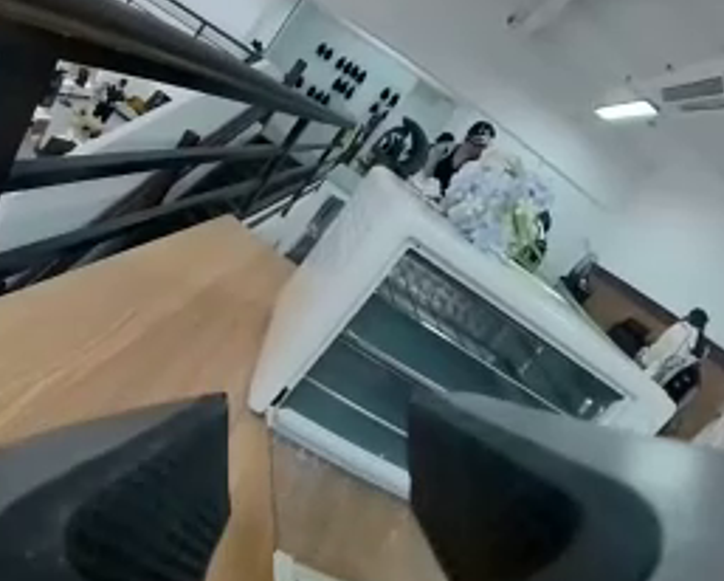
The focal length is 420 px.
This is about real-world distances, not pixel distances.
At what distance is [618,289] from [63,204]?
20.153 ft

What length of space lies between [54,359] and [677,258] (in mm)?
5693

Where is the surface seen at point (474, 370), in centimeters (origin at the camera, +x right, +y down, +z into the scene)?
(11.6, 8.5, 44.9)

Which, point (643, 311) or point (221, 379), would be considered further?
point (643, 311)

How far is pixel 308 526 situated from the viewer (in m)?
0.42

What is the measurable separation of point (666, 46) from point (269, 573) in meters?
5.12

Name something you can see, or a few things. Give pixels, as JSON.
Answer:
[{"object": "oven", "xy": [446, 331]}]

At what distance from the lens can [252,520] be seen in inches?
15.08

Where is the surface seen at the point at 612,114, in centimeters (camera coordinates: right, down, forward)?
(296.3, -188.6, 431.3)

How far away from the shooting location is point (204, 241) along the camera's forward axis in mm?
713

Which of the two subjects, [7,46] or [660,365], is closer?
[7,46]

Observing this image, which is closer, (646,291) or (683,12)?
(683,12)

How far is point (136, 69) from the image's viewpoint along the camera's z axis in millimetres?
470

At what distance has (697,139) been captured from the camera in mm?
4361

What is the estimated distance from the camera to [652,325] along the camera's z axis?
4393 mm

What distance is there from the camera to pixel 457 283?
0.39 metres

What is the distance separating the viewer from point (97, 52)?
1.220 ft

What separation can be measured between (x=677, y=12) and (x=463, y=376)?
4.39 meters
